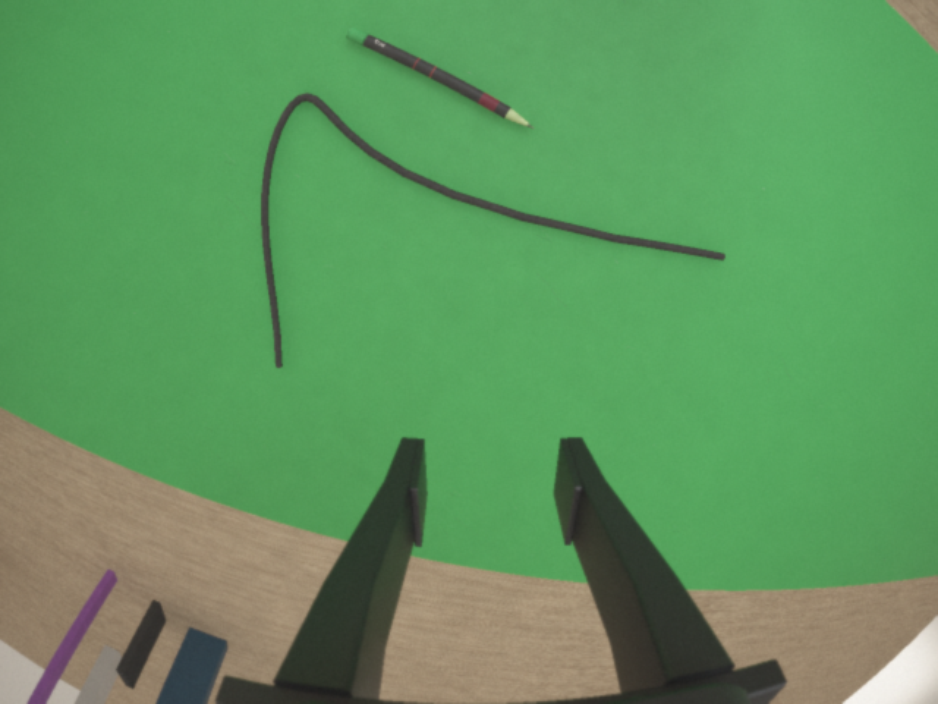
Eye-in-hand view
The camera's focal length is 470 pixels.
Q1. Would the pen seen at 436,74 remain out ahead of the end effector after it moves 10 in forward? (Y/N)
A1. N

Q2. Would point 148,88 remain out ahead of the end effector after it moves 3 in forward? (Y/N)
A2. Y

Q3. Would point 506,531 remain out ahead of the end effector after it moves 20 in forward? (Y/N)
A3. N

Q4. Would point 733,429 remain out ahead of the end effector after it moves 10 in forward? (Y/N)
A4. N

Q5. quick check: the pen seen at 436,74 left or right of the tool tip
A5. Going by the photo, left.

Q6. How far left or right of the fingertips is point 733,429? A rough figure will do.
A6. 22 cm right.

